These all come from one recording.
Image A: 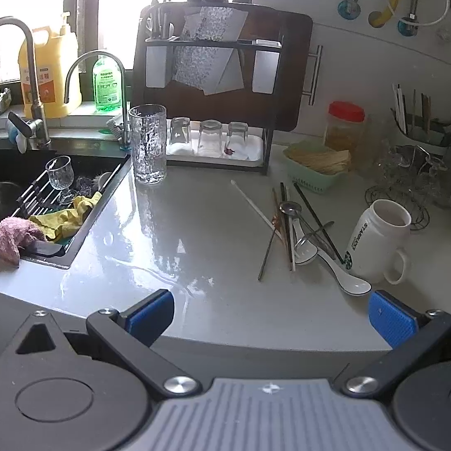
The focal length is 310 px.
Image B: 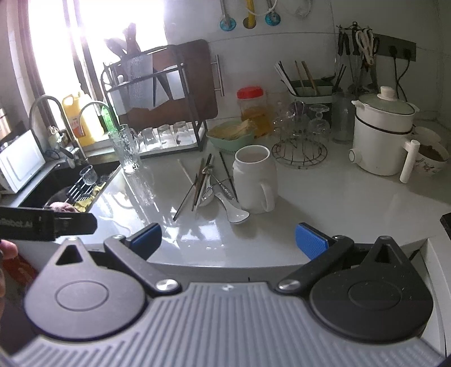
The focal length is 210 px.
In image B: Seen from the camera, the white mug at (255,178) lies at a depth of 36.8 cm.
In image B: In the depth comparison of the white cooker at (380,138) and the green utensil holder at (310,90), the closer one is the white cooker.
